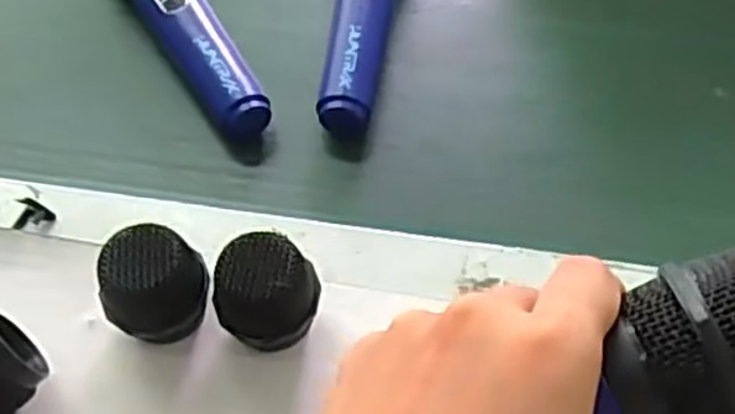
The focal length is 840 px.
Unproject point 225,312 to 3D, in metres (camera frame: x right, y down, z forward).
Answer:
(-0.065, 0.048, 0.392)

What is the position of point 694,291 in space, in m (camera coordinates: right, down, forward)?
(0.088, 0.023, 0.223)

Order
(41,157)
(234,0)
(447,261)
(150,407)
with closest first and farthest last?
(150,407) < (447,261) < (41,157) < (234,0)

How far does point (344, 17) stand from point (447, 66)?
0.250ft

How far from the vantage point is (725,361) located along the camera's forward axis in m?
0.216

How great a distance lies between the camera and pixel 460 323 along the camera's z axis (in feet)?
0.712

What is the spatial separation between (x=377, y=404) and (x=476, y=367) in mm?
28

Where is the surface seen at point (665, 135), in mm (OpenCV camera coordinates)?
(180, -43, 500)

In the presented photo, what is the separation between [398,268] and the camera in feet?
1.436

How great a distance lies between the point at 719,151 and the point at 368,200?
21.0cm

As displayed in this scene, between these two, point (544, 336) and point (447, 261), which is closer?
point (544, 336)

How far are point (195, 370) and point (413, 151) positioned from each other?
18.5 centimetres

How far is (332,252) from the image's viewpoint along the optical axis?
44.2cm

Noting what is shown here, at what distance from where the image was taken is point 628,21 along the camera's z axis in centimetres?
56.3

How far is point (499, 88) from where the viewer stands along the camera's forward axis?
0.530m

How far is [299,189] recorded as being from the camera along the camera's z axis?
19.17 inches

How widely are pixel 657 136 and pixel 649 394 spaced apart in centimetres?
31.0

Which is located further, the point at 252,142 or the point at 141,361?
the point at 252,142

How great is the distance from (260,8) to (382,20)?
108mm

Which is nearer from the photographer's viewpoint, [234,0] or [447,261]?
[447,261]

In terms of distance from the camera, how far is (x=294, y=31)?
569 millimetres

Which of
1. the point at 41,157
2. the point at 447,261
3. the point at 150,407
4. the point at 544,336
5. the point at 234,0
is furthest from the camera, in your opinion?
the point at 234,0

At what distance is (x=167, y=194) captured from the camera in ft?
1.547
